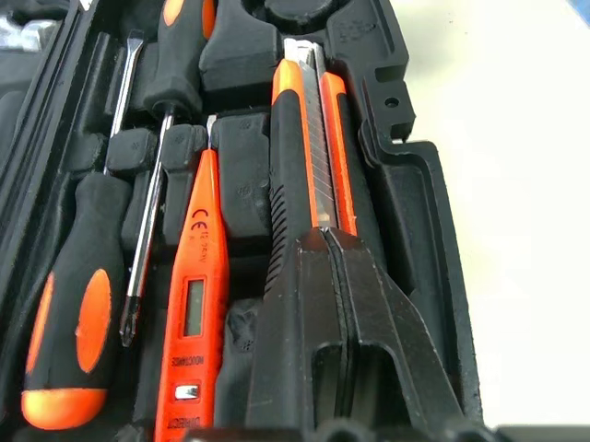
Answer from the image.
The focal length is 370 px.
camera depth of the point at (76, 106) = 6 inches
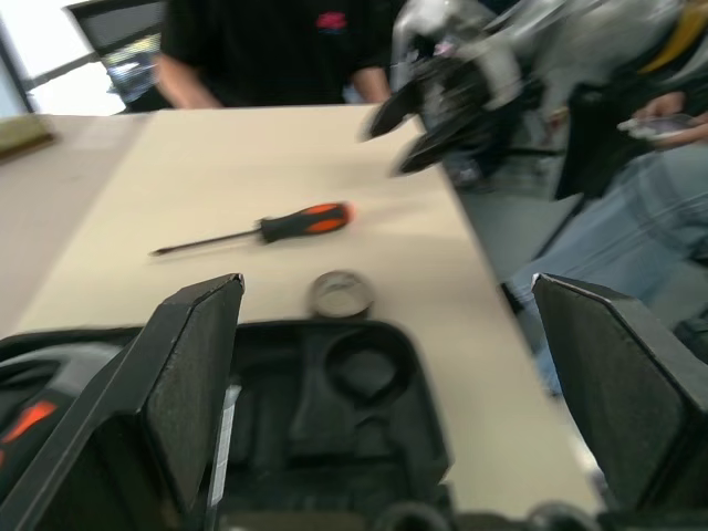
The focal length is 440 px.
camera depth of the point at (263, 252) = 15 inches
